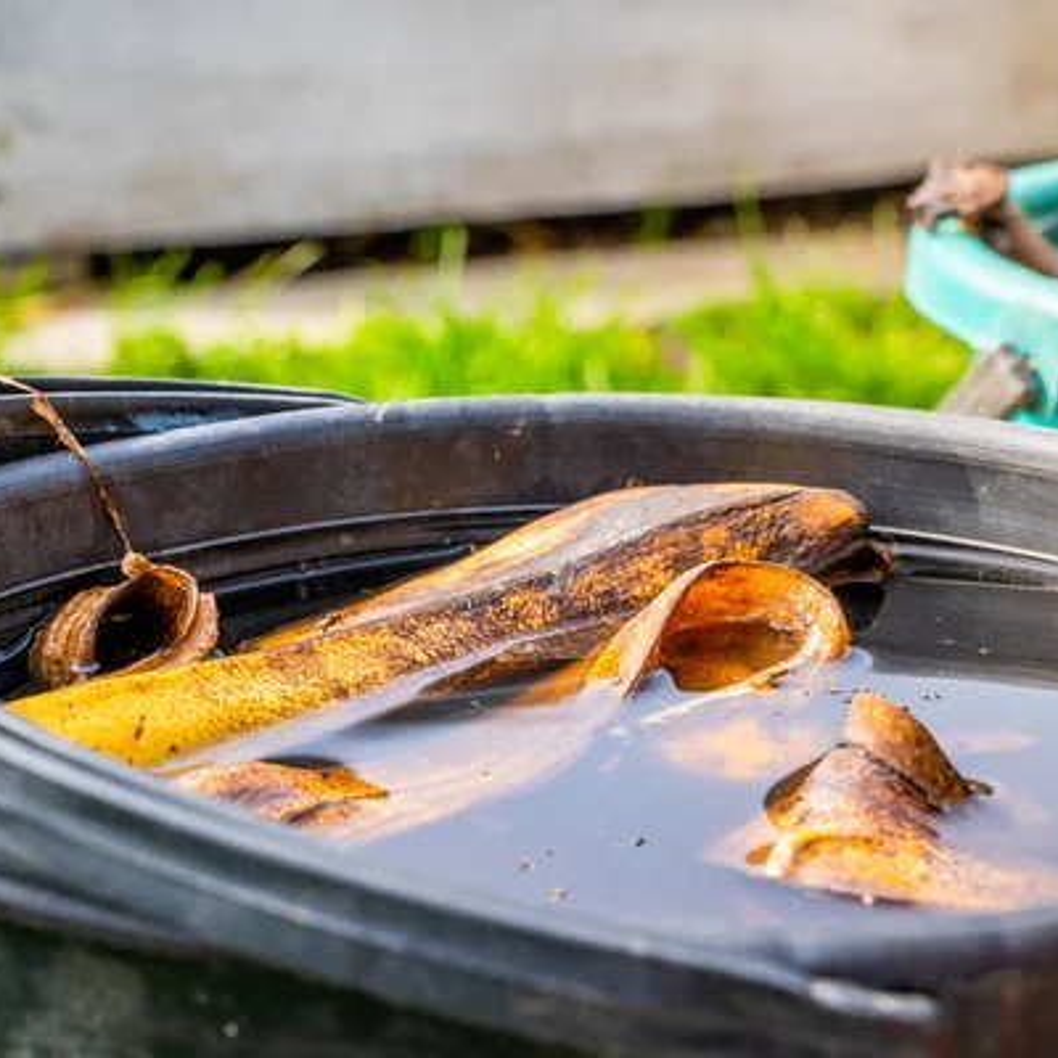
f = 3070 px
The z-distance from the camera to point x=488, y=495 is 77.2 centimeters.
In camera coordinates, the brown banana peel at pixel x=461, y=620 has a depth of 70.4 centimeters.
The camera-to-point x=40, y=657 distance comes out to 70.0 centimeters.
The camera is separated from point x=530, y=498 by 77.5 centimeters.
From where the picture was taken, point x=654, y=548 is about 71.4 centimeters away.
